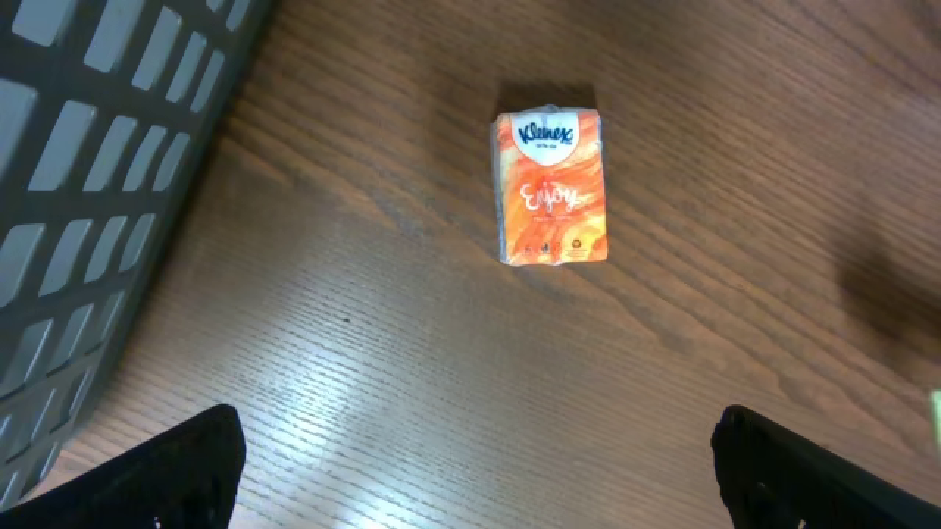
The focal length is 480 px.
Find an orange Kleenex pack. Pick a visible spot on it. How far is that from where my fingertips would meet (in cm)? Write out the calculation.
Where the fingertips would meet: at (469, 435), depth ≈ 9.5 cm
Orange Kleenex pack: at (547, 137), depth ≈ 22.9 cm
Forward = object depth - fingertip depth = 22.9 - 9.5 = 13.4 cm
Right of the fingertips ≈ 3.6 cm
Down from the fingertips ≈ -9.6 cm
Straight-line distance = sqrt(forward^2 + right^2 + down^2) = sqrt(13.4^2 + 3.6^2 + (-9.6)^2) = 16.9 cm
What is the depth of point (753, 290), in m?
0.275
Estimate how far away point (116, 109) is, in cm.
14.7
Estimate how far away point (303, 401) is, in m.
0.260
